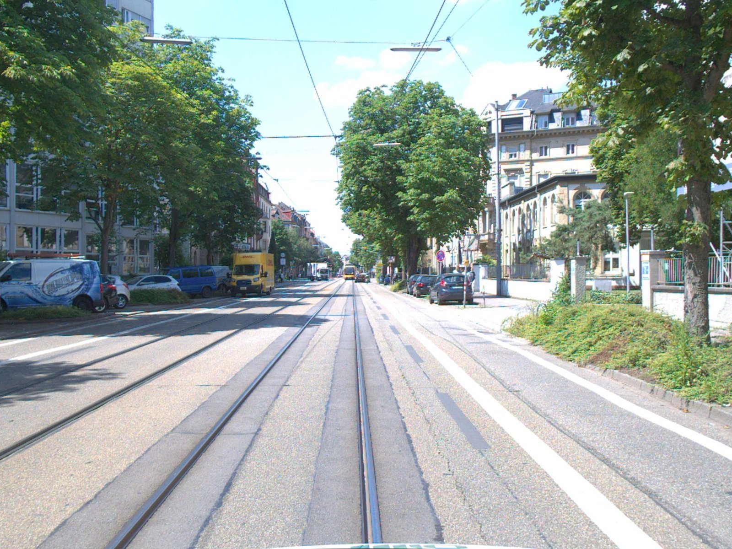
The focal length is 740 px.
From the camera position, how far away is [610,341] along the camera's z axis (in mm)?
12725

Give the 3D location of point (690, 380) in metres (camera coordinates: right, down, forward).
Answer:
(4.25, 1.32, 9.66)

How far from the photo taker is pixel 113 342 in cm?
1642

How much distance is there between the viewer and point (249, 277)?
47.7m

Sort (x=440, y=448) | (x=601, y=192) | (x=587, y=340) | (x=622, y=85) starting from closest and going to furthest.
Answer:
(x=440, y=448), (x=622, y=85), (x=587, y=340), (x=601, y=192)

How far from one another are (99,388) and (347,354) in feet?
16.7

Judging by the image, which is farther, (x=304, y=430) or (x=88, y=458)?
(x=304, y=430)

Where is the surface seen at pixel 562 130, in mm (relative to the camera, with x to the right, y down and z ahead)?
(21173, -14786, 79421)

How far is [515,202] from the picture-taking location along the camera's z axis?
67620mm

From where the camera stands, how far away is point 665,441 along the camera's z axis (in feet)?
22.5

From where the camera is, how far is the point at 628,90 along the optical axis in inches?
474

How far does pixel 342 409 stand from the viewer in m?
8.14

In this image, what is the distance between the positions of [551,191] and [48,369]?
48441 mm

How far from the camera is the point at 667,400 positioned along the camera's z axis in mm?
9588

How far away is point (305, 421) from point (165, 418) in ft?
4.83

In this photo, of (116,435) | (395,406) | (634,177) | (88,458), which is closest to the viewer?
(88,458)

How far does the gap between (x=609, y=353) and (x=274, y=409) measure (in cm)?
670

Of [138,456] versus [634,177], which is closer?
[138,456]

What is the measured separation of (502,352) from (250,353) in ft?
15.9

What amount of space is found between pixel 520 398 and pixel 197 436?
422cm

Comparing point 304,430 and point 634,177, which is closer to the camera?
point 304,430

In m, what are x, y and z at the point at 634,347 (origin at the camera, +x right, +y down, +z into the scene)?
(4.39, 1.13, 12.06)

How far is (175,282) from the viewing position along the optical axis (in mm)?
39654
